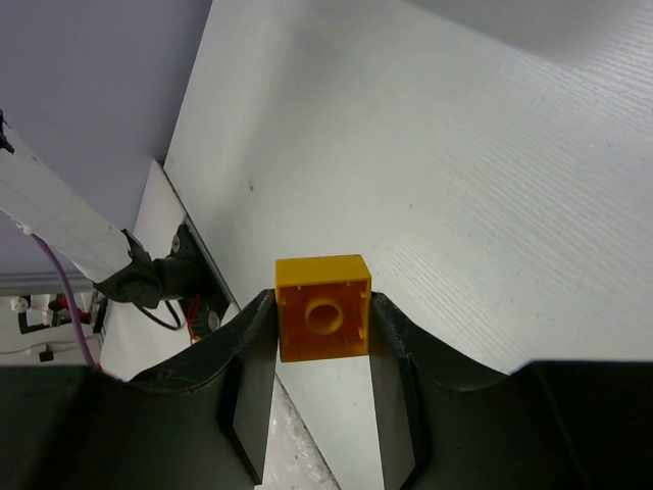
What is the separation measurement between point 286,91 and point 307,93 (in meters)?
0.04

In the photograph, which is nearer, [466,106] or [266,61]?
[466,106]

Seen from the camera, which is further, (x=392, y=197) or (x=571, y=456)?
(x=392, y=197)

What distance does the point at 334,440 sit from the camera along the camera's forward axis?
1.300 feet

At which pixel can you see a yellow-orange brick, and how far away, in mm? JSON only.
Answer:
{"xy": [322, 307], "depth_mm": 136}

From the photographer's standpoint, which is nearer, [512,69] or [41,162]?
[512,69]

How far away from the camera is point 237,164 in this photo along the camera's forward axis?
0.55 metres

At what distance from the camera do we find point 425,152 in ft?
1.07

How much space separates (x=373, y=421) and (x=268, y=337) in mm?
283

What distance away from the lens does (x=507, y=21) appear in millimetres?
280

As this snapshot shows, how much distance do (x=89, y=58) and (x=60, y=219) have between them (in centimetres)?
32.4

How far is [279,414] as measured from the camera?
18.16 inches

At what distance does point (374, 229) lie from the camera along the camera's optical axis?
36.5 centimetres

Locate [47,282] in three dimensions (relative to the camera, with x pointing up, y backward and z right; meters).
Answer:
(-0.074, -0.759, -0.526)

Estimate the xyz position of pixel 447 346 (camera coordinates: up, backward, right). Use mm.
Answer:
(-24, -92, 29)

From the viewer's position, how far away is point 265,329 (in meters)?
0.11

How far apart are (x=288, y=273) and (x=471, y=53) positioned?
25.5 centimetres

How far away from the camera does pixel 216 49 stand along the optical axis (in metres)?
0.60
